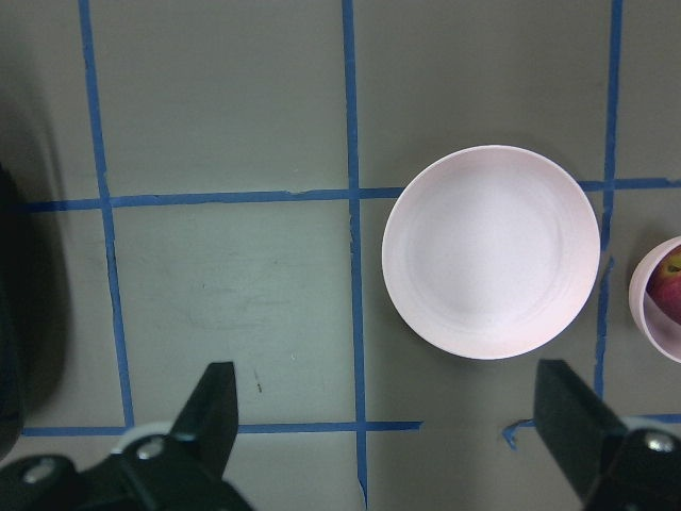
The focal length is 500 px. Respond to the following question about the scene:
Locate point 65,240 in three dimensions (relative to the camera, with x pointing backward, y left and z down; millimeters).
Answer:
(-477, 272, -13)

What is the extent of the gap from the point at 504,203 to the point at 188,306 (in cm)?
31.7

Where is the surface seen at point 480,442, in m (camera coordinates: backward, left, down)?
(-0.504, -0.133, 0.191)

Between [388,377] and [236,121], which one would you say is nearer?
[236,121]

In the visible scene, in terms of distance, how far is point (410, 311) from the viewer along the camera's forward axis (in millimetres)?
463

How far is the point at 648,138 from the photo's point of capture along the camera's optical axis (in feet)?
1.497

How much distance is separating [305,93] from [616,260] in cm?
33.2

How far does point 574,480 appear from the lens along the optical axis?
0.120 m

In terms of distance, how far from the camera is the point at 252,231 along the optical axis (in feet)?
1.553

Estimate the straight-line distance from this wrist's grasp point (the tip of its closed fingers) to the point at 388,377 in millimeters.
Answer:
347

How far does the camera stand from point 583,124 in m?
0.455

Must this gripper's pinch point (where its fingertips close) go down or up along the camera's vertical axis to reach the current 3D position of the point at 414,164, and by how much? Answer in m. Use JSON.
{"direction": "up", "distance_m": 0.121}

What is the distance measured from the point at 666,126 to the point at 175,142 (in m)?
0.453

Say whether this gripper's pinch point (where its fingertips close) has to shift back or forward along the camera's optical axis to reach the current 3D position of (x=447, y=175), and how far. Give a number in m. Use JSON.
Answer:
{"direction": "forward", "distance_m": 0.292}

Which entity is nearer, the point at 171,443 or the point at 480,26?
the point at 171,443

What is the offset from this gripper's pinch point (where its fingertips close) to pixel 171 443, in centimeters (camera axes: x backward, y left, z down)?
(5.6, 4.8, 0.1)

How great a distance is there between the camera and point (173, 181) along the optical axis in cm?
46.7

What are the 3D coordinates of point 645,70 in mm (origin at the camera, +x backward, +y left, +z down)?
(-447, -267, -165)

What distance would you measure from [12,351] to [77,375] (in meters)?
0.088

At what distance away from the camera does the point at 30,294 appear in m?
0.486

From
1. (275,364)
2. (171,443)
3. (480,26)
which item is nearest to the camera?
(171,443)

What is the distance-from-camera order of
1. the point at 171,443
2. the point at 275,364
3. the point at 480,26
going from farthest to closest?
the point at 275,364, the point at 480,26, the point at 171,443

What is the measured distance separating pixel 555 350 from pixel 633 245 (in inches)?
4.89

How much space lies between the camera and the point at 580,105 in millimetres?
452

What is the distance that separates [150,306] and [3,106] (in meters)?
0.227

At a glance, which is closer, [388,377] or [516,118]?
[516,118]

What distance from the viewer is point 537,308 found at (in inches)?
18.67
